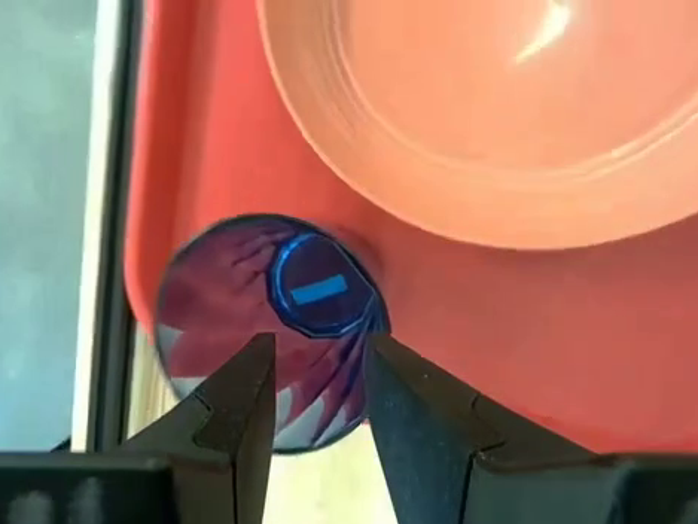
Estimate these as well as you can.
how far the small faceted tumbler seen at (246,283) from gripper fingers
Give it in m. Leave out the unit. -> 0.091
